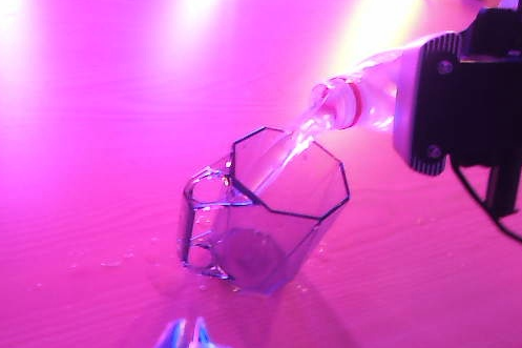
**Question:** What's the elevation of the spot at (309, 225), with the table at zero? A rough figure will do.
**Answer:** 0.10 meters

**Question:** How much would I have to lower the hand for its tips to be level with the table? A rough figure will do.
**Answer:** 0.21 meters

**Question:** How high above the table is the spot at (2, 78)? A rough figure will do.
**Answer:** 0.00 meters

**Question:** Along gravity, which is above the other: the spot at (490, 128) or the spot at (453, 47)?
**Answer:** The spot at (453, 47)

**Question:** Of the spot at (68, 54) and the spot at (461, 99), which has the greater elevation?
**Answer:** The spot at (461, 99)

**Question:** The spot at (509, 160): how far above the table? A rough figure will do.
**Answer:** 0.16 meters

